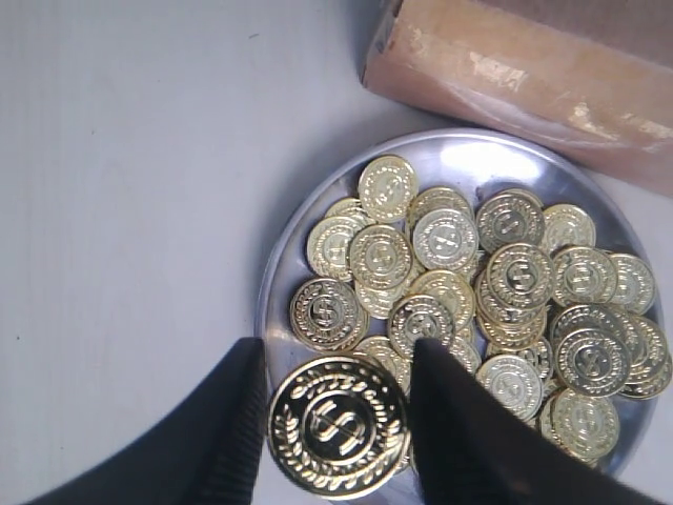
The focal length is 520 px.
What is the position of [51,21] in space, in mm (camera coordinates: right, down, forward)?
(-150, -111, 276)

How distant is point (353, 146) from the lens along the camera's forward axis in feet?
0.915

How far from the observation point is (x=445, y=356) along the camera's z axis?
0.350 ft

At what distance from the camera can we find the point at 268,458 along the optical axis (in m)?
0.259

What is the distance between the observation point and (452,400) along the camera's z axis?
0.088 metres

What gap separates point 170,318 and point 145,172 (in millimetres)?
77

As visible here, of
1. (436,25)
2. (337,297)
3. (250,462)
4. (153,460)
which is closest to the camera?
(153,460)

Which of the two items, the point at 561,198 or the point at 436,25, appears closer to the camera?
the point at 436,25

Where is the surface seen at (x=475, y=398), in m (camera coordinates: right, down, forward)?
(0.024, 0.028, 0.089)

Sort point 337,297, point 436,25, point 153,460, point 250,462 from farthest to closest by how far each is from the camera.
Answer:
1. point 337,297
2. point 436,25
3. point 250,462
4. point 153,460

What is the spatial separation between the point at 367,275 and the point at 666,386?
156 millimetres

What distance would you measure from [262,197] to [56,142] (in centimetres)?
10.9

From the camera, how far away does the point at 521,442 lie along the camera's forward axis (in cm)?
7.6

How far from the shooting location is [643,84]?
0.622ft

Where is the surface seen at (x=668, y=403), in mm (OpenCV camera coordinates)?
(173, 89, 272)

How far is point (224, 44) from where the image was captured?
0.280 m

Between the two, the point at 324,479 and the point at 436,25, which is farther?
the point at 436,25

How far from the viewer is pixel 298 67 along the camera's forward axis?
0.282 m

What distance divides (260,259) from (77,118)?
0.120m

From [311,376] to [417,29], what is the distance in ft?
0.469

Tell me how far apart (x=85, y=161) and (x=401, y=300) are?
177 mm

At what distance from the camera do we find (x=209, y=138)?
275mm
